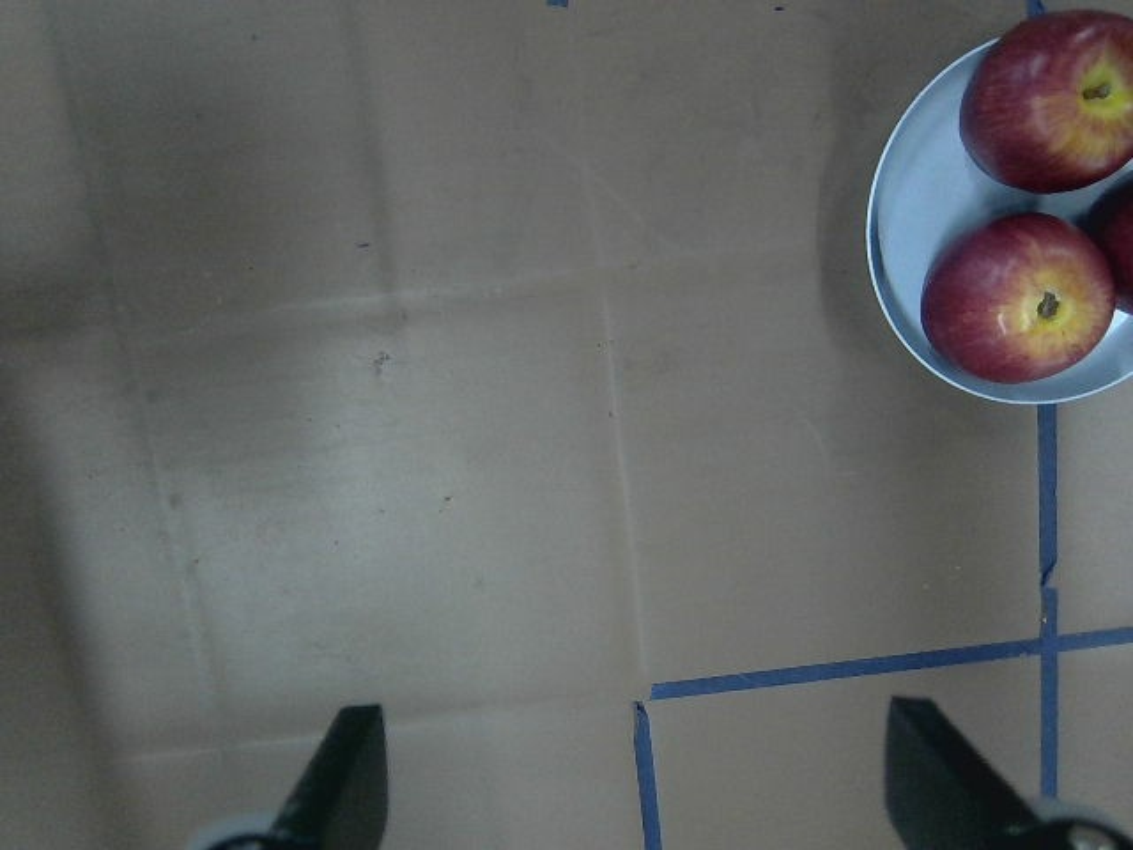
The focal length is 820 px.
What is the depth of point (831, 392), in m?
0.44
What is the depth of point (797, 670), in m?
0.47
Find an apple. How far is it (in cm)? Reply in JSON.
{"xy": [1017, 301], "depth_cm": 36.4}
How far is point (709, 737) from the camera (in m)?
0.48
